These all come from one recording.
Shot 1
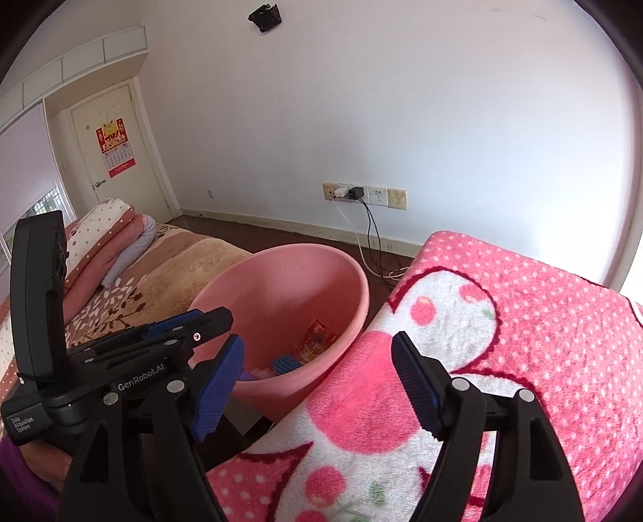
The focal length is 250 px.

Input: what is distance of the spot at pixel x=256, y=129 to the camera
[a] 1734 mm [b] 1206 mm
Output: [b] 1206 mm
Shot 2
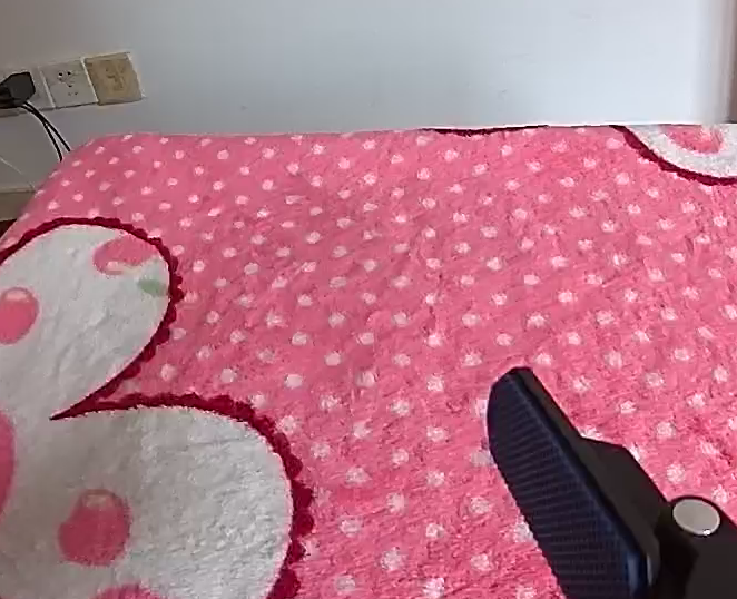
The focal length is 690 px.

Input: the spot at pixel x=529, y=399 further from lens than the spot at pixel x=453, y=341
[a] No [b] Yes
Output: [a] No
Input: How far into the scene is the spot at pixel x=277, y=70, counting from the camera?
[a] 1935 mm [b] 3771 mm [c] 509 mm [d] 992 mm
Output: [d] 992 mm
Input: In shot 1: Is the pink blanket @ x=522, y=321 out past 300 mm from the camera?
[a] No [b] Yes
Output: [a] No
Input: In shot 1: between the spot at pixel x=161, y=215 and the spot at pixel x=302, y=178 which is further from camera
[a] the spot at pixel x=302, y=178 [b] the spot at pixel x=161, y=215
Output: [b] the spot at pixel x=161, y=215
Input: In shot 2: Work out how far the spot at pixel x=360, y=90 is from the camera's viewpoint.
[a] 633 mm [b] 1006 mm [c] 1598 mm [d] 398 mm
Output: [b] 1006 mm
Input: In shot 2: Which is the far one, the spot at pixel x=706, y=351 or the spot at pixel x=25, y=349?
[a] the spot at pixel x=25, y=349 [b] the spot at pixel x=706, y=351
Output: [a] the spot at pixel x=25, y=349
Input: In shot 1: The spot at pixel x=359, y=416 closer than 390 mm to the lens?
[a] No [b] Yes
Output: [b] Yes
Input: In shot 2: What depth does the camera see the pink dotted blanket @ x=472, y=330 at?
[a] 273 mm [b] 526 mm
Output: [a] 273 mm
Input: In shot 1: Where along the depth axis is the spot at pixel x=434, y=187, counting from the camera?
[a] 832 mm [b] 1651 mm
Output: [a] 832 mm
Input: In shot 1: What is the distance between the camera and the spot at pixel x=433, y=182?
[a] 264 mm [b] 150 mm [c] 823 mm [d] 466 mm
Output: [c] 823 mm
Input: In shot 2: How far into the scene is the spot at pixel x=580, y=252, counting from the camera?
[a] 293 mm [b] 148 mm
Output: [a] 293 mm
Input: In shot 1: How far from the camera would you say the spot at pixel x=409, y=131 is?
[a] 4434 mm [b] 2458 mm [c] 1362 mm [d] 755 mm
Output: [d] 755 mm
